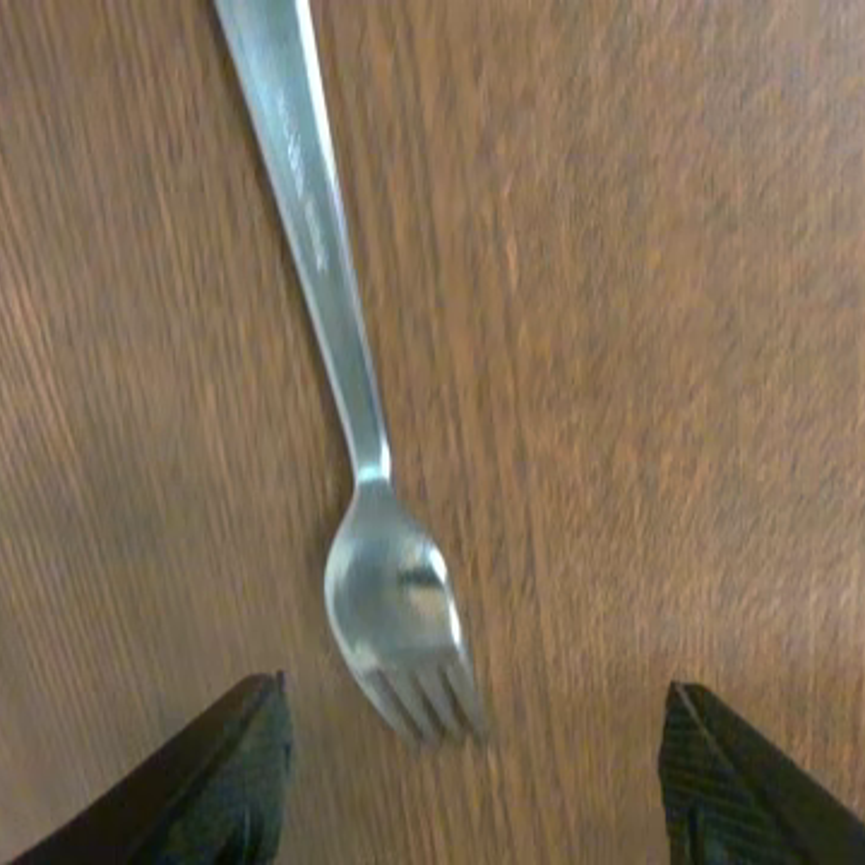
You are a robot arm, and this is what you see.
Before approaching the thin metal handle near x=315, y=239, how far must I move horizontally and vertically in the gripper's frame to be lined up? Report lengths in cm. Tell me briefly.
Go 2.8 cm left and 4.3 cm up.
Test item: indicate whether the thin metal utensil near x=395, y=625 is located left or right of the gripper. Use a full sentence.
To grasp the thin metal utensil near x=395, y=625, the jaws have to slide left.
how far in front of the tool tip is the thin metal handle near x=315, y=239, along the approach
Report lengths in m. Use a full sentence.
Along the gripper's pointing direction, the thin metal handle near x=315, y=239 lies ahead of the fingertips by 0.074 m.
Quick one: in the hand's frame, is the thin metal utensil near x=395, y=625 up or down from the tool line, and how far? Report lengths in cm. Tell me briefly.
It's 3.7 cm down in the gripper's frame.
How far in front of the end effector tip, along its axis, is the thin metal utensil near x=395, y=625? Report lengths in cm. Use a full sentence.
The remaining forward travel before the fingers are even with the thin metal utensil near x=395, y=625 is 6.4 cm.
